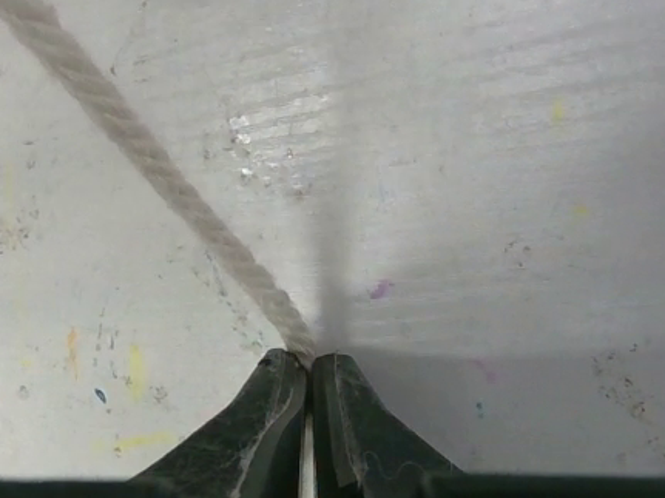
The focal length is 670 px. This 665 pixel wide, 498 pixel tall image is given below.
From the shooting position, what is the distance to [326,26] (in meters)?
0.14

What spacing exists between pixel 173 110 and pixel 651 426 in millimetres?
123

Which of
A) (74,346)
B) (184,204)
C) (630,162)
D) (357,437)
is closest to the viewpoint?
(357,437)

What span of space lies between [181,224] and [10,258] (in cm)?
5.9

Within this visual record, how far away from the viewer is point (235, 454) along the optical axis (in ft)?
0.28

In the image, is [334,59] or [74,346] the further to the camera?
[74,346]

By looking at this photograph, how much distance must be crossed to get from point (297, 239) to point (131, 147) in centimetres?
4.6

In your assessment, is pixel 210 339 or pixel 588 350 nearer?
pixel 588 350

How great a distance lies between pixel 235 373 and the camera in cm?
16.1

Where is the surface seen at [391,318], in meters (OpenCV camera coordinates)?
(0.013, 0.015, 0.144)

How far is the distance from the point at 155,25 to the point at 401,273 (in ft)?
0.27

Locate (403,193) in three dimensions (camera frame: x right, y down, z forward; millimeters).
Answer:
(15, -11, 139)

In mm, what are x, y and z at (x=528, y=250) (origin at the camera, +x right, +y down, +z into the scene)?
(38, 0, 131)

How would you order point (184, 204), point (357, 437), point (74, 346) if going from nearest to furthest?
point (357, 437)
point (184, 204)
point (74, 346)

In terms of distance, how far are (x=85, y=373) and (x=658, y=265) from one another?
5.60 inches

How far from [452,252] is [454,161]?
0.02 m

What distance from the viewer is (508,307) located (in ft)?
0.44

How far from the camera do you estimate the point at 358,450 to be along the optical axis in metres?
0.09

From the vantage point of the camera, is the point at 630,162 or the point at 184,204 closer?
the point at 630,162

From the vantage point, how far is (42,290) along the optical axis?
181 millimetres

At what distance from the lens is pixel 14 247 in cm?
18.3

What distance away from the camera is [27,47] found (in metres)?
0.17

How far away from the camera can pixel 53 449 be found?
0.19m
